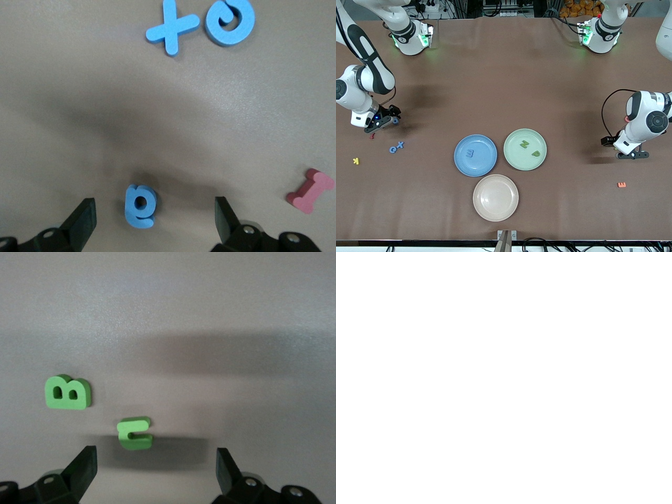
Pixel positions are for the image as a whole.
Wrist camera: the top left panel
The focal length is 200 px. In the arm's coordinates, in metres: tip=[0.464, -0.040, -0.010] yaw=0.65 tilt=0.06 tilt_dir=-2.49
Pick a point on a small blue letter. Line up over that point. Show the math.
Small blue letter: at (140, 206)
Going straight down, the gripper lands at: (155, 200)
Gap right in the image ≈ -0.013 m
Gap up in the image ≈ -0.002 m
Image right, in the arm's axes = (cos(yaw), sin(yaw)) = (cos(0.65), sin(0.65)) = (0.796, 0.605)
Image up, in the arm's axes = (-sin(yaw), cos(yaw)) = (-0.605, 0.796)
Move = gap right * image right + gap up * image up = -0.013 * (0.796, 0.605) + (-0.002) * (-0.605, 0.796) = (-0.009, -0.009) m
New position = tip + move = (0.464, -0.040) + (-0.009, -0.009) = (0.455, -0.049) m
Length of the move = sqrt((-0.009)^2 + (-0.009)^2) = 0.013 m
Lined up before moving (within 0.02 m)? 0.013 < 0.02, so yes
